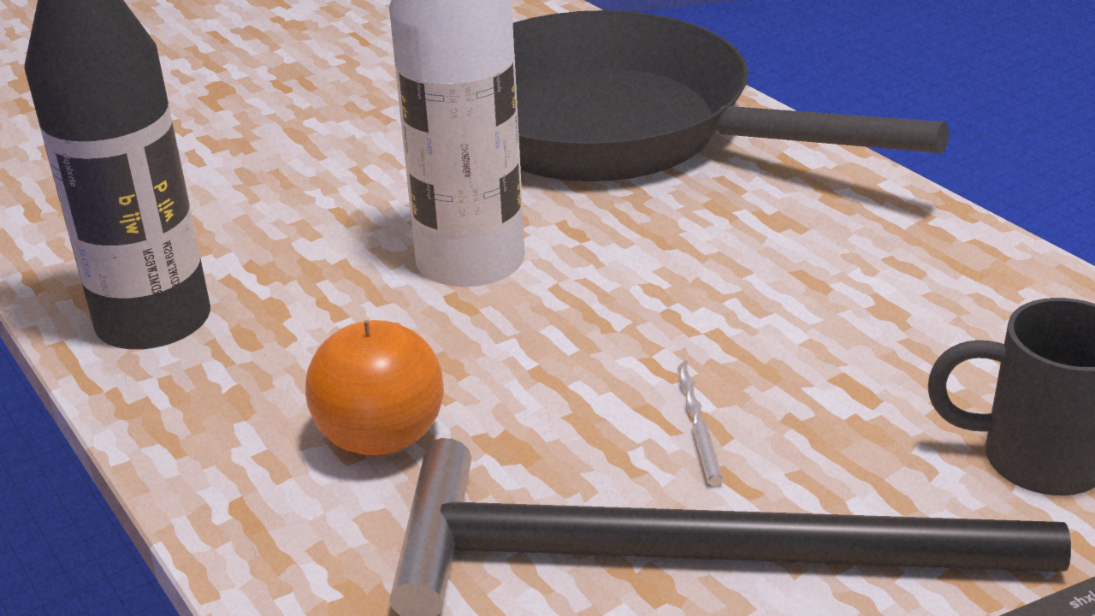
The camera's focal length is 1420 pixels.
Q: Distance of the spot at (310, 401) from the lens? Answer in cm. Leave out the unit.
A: 78.8
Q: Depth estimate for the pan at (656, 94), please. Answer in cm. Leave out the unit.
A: 117.2
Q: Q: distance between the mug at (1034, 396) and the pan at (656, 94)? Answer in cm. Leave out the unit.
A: 51.3
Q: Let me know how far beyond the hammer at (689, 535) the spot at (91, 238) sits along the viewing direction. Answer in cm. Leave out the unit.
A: 14.1
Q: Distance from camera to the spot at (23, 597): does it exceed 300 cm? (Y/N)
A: N
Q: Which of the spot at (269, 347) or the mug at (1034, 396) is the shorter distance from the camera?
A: mug at (1034, 396)
